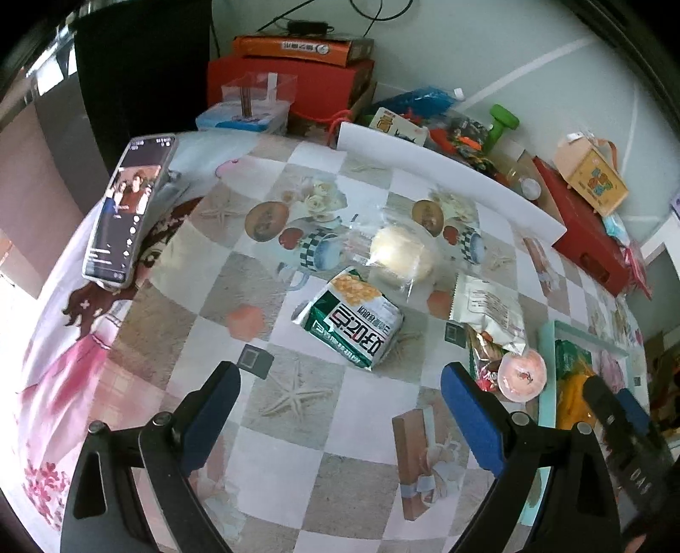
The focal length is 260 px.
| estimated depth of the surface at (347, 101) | 0.363 m |
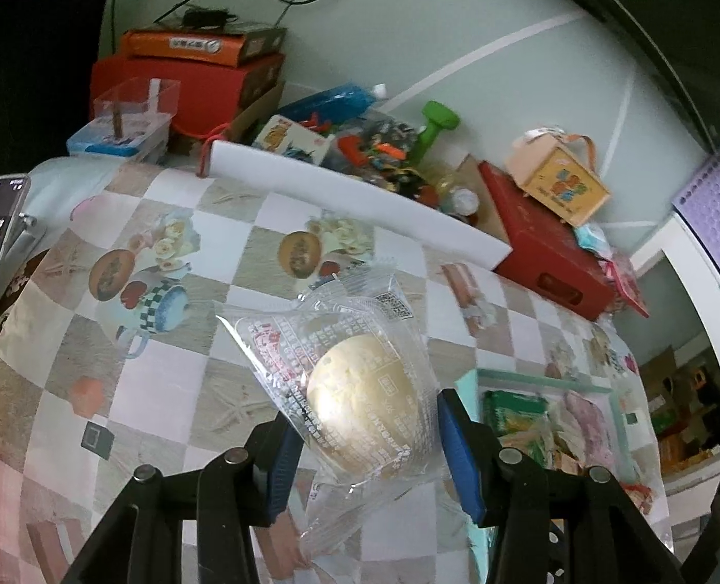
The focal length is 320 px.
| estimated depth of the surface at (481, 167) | 0.611 m |
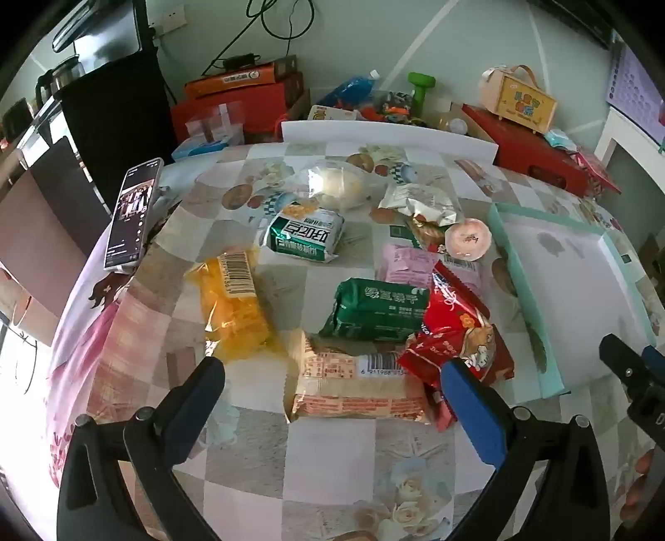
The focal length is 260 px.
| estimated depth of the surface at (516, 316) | 0.204 m |
